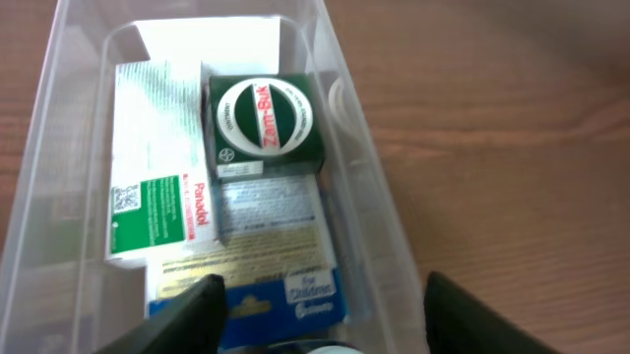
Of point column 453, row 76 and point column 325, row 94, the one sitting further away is point column 453, row 76.
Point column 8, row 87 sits 25 cm from the camera.
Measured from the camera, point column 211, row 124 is 18 cm away.
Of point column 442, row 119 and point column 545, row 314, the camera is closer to point column 545, row 314.
